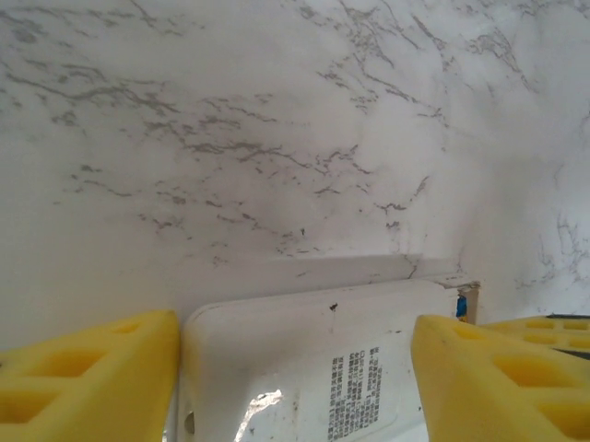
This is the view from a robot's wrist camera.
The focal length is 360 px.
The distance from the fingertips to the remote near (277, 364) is one centimetre.
